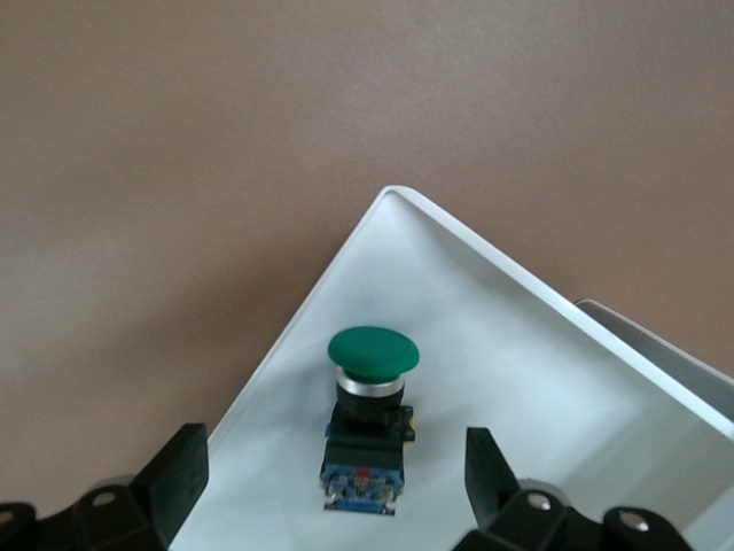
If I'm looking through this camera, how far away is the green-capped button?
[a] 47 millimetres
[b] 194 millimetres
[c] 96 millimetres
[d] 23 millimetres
b

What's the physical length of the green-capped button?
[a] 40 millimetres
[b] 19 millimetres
a

